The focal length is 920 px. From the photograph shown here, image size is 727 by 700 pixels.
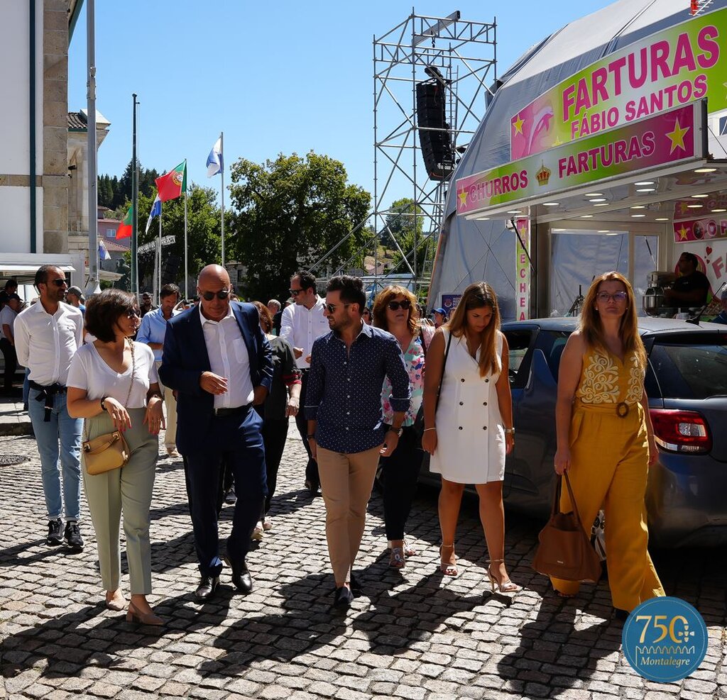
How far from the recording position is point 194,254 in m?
74.8

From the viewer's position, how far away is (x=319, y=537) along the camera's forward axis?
21.5 ft

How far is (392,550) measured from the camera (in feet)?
19.0

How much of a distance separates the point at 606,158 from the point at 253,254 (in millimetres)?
41941

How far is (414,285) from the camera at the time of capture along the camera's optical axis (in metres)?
30.4

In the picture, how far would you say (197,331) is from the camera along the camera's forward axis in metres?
5.04

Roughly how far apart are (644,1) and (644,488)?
1569 centimetres

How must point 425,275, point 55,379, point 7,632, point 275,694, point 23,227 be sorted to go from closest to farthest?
point 275,694 → point 7,632 → point 55,379 → point 23,227 → point 425,275

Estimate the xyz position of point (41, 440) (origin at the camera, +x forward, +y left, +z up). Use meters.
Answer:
(6.44, 2.25, -0.63)

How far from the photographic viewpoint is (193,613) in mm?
4875

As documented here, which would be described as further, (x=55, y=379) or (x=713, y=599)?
(x=55, y=379)

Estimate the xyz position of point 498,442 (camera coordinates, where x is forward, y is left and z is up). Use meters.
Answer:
(5.35, -0.78, -0.54)

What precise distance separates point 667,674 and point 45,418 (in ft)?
14.4

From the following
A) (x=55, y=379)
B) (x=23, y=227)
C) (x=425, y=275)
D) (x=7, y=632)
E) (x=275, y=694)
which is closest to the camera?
(x=275, y=694)

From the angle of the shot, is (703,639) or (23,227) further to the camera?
(23,227)

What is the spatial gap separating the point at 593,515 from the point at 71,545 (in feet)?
11.4

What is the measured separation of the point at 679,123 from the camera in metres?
8.93

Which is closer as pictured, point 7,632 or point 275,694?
point 275,694

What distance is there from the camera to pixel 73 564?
19.2 feet

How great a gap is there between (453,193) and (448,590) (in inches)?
764

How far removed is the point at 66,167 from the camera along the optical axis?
63.4ft

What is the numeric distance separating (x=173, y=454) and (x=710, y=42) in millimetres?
7809

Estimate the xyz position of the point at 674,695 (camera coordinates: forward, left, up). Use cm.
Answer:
(383, -129, -144)
